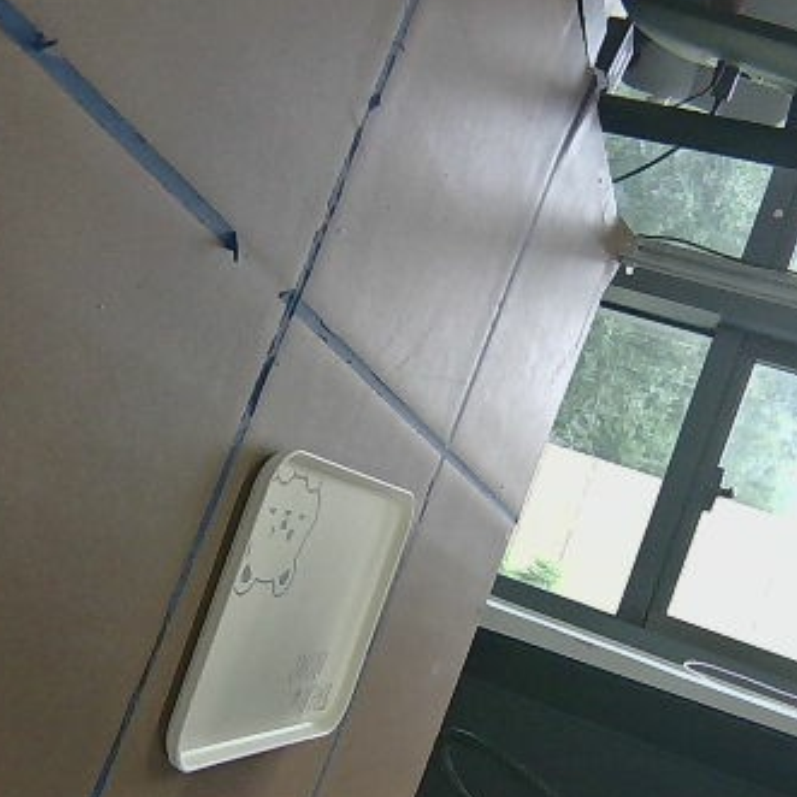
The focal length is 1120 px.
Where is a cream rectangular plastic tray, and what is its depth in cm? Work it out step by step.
Location: (319, 542)
Edge pixels: (244, 755), (344, 469)
Span in pixels = sqrt((344 - 244)**2 + (755 - 469)**2) = 303 px
True span ~ 22.3 cm
Distance from the camera = focal length * true span / span in pixels = 1120 * 22.3 / 303 = 82.4 cm
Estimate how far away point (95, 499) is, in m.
0.552
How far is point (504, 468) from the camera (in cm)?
129.4
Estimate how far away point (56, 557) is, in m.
0.539
